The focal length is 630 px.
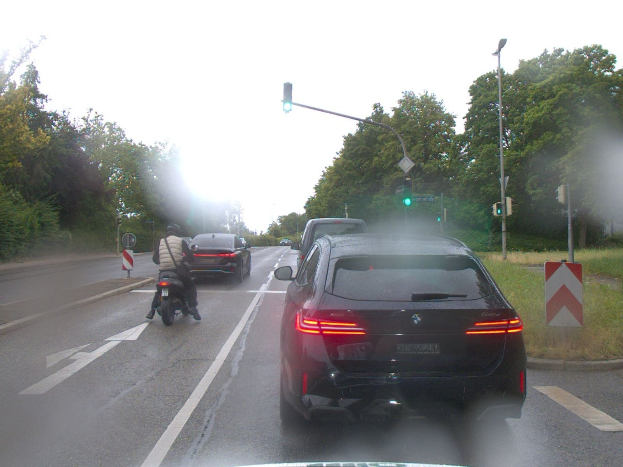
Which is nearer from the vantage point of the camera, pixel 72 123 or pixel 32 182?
pixel 32 182

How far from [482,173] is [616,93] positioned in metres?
10.7

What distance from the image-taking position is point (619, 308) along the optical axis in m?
9.23

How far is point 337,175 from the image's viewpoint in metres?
73.5

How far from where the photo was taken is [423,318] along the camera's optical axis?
4.24m

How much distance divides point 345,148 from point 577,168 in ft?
170

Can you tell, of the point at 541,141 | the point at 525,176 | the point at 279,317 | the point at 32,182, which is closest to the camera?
the point at 279,317

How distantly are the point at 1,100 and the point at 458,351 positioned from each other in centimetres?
2686

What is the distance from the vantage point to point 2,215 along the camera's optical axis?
30.8 metres

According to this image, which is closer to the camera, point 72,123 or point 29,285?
point 29,285

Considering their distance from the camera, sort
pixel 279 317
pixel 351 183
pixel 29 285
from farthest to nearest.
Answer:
pixel 351 183
pixel 29 285
pixel 279 317

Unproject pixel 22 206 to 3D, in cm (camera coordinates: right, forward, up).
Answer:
(-1479, 3249, 130)

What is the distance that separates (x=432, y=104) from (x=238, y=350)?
54335mm

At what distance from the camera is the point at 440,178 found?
5828 centimetres

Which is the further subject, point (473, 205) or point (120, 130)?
point (120, 130)

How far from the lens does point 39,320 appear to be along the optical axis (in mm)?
10768

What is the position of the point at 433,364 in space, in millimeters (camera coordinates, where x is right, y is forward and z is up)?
(815, 4200, -839)

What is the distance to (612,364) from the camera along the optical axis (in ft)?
22.9

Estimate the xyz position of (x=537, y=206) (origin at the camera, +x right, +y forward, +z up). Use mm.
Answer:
(18342, 50657, 2059)

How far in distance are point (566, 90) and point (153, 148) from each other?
53.5 metres

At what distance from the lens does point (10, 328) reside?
9.80 m

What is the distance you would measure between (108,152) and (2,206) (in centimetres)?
3941

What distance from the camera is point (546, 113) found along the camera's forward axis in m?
48.7
